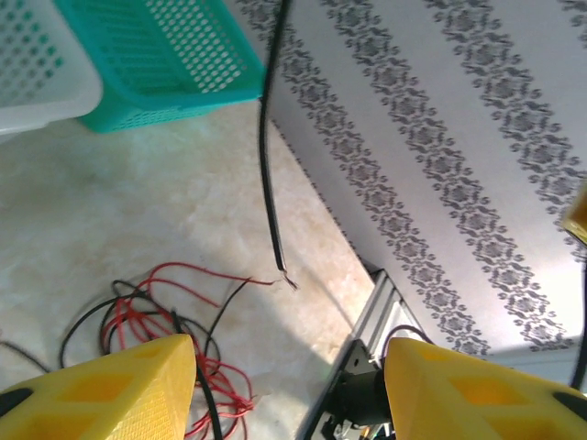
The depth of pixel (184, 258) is four hundred two millimetres.
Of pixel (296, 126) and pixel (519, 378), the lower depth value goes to pixel (519, 378).
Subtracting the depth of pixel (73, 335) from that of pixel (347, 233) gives four hundred seventy-two millimetres.
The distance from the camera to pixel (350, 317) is five hundred ninety millimetres.
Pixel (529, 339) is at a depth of six hundred sixty-eight millimetres.
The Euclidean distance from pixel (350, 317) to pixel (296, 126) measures three hundred eighty-six millimetres.
